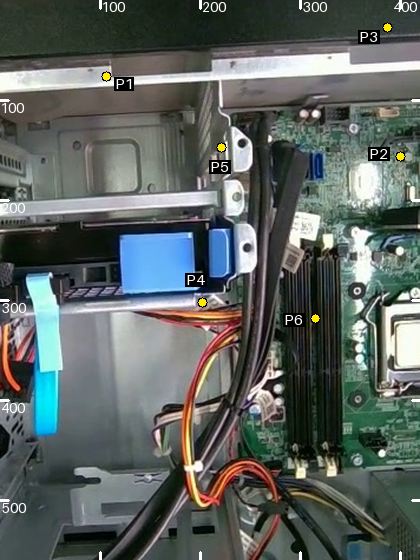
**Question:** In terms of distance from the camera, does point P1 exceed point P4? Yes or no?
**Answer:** No.

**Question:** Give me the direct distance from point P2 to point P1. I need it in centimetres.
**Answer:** 22.6cm.

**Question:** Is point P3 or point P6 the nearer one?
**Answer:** Point P3.

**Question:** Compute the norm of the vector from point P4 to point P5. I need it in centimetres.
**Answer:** 10.6cm.

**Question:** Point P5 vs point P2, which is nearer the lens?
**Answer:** Point P5.

